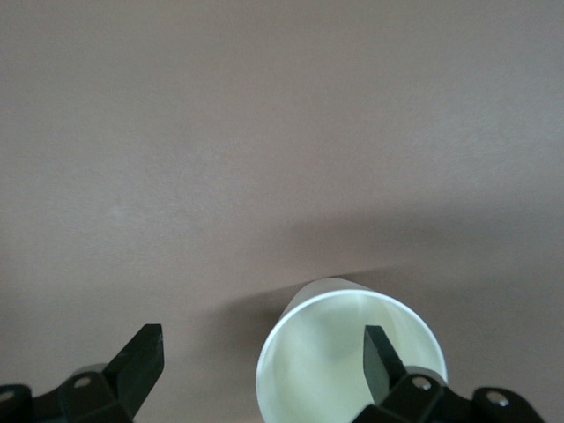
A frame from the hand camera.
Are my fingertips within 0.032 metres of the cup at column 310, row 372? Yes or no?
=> No
